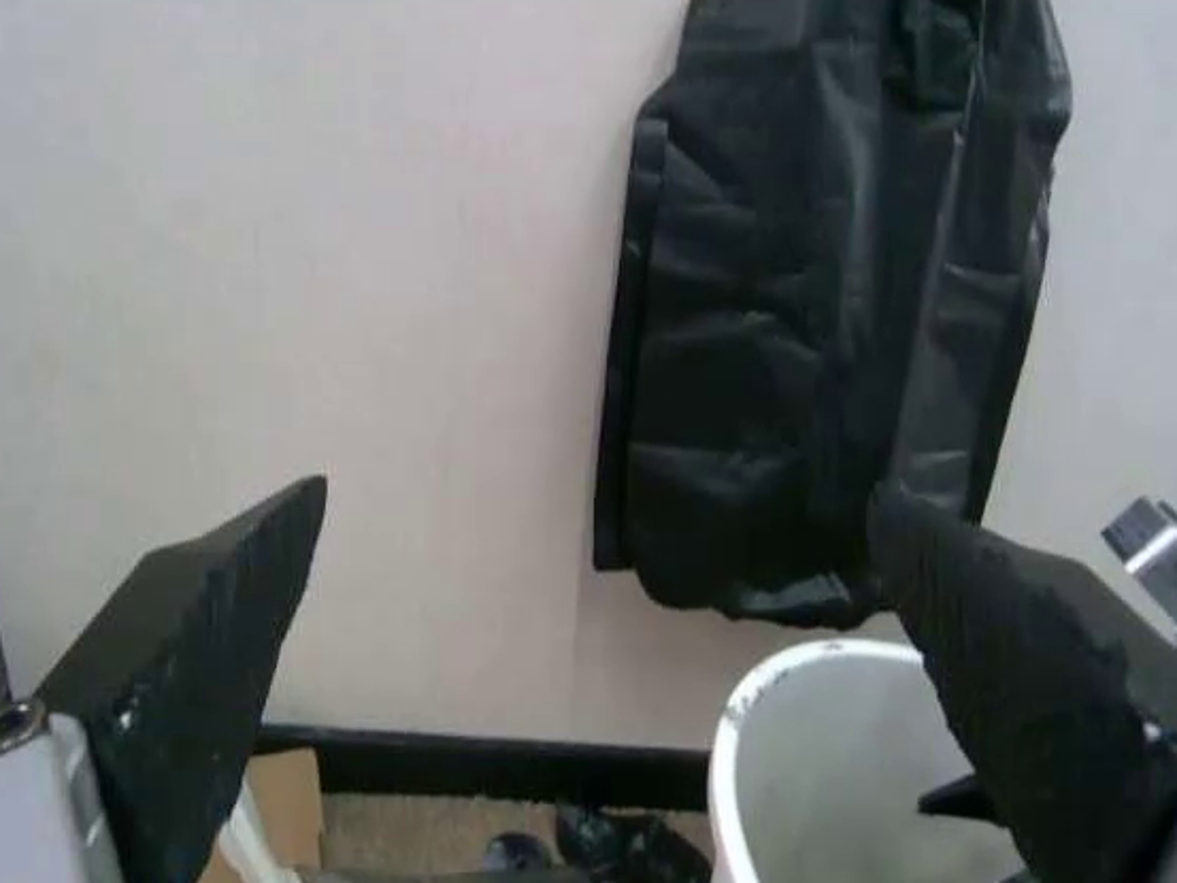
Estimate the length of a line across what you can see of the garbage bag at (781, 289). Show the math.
Actual size ≈ 30.3 cm
Edge pixels: (619, 270), (1031, 320)
Size in the image = sqrt((1031 - 619)^2 + (320 - 270)^2) = 415 px
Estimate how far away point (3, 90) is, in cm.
41.1
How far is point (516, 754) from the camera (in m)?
0.623
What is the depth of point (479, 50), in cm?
43.1
